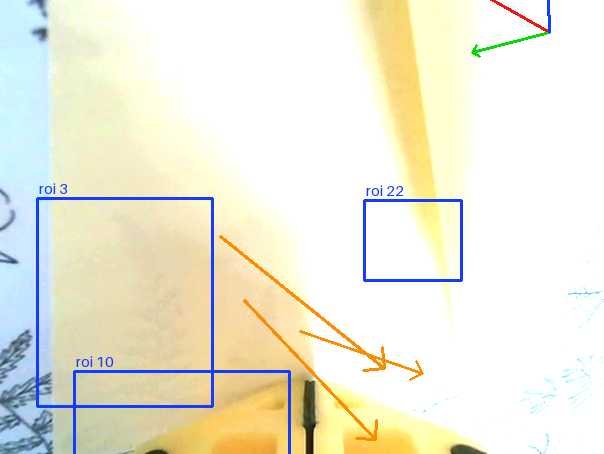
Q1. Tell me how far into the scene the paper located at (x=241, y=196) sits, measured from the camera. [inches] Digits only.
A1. 2.6

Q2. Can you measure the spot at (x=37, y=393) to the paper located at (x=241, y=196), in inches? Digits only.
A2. 1.7

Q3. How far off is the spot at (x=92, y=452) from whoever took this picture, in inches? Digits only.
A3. 2.9

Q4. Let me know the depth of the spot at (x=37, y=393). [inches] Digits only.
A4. 2.5

